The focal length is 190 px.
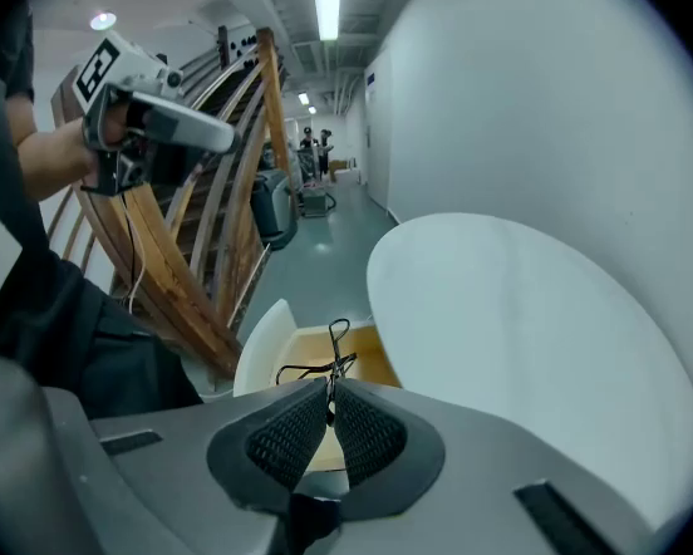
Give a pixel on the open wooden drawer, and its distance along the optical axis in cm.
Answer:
(367, 347), 37.8 cm

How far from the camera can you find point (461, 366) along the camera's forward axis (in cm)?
14.5

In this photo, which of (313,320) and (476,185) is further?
(313,320)

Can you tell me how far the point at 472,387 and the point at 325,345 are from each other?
27.8 centimetres

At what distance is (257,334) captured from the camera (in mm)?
246

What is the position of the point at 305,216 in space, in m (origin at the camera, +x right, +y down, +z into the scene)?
(-0.549, -0.837, 2.494)

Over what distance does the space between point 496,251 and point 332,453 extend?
0.45 meters

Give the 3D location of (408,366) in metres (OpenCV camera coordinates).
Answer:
(0.054, 0.075, 0.150)

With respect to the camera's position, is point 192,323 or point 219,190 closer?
point 192,323

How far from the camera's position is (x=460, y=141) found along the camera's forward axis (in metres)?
0.84

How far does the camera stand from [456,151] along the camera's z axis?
0.90m

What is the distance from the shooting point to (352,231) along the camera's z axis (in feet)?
7.00

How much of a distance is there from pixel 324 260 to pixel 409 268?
4.824ft

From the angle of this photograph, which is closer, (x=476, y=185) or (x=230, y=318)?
(x=476, y=185)

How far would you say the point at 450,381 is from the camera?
0.14 meters

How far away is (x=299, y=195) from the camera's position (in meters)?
2.49

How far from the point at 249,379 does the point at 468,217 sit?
53.0 centimetres

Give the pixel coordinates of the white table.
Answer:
(522, 309)

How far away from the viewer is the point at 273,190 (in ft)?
5.06
